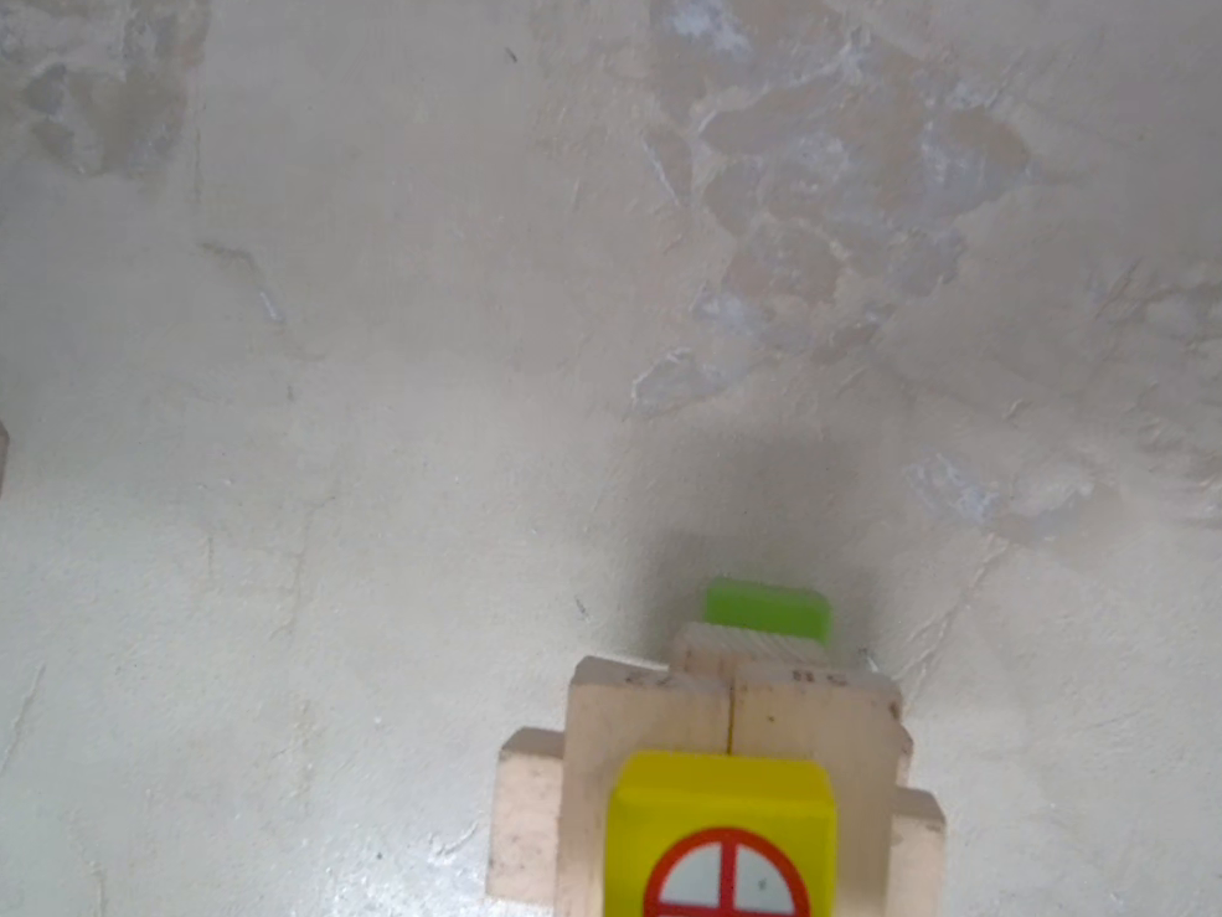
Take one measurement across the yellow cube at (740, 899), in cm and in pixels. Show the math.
Actual size ~ 2.8 cm
Edges: (605, 890), (831, 905)
Size in pixels = sqrt((831 - 605)**2 + (905 - 890)**2) = 226 px
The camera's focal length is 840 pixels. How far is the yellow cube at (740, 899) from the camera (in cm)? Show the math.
Distance = focal length * actual size / size in pixels = 840 * 2.8 / 226 = 10.4 cm
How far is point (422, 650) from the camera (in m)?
0.23
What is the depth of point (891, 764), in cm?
12.1
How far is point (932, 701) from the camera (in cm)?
22.1
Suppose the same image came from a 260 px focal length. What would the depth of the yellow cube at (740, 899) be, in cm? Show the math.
Distance = focal length * actual size / size in pixels = 260 * 2.8 / 226 = 3.2 cm
